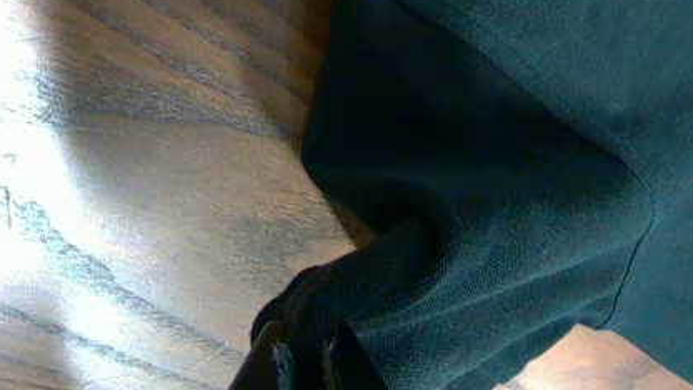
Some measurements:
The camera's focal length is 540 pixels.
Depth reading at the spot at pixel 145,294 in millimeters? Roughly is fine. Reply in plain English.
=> 156 millimetres from the camera.
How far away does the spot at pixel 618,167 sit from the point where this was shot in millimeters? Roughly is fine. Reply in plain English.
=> Roughly 204 millimetres from the viewpoint.
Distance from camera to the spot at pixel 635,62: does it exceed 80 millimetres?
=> Yes
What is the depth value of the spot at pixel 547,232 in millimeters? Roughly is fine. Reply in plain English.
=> The spot at pixel 547,232 sits about 173 millimetres away.
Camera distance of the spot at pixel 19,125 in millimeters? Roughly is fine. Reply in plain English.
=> It's about 123 millimetres away.
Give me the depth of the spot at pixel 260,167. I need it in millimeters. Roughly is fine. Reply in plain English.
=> That's 154 millimetres.
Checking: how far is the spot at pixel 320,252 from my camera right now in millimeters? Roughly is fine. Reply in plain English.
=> It's about 175 millimetres away.
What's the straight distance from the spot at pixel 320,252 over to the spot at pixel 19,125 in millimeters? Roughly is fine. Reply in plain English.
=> Around 94 millimetres.
